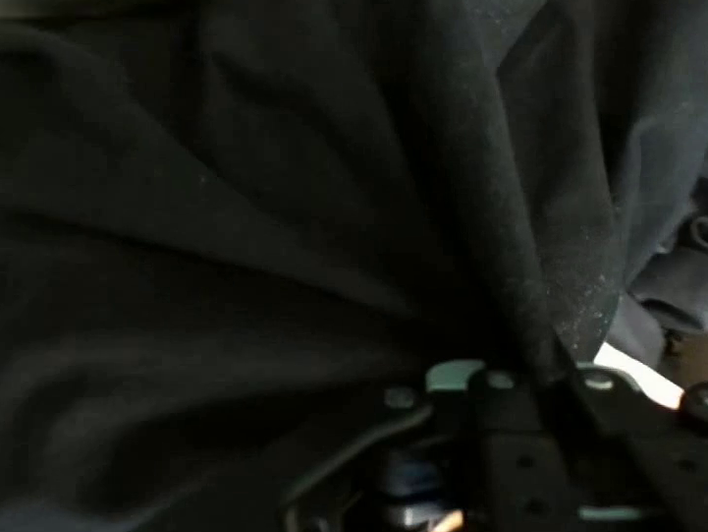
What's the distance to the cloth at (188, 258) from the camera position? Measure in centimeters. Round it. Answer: Around 16 centimeters.
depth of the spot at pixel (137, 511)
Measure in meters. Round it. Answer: Somewhere near 0.14 meters.
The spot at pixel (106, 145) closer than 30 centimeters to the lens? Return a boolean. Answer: true
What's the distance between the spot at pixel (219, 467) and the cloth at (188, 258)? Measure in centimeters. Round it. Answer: About 4 centimeters.
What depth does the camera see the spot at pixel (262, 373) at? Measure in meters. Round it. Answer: I'd estimate 0.15 meters.
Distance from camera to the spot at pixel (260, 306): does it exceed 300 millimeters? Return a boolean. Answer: false
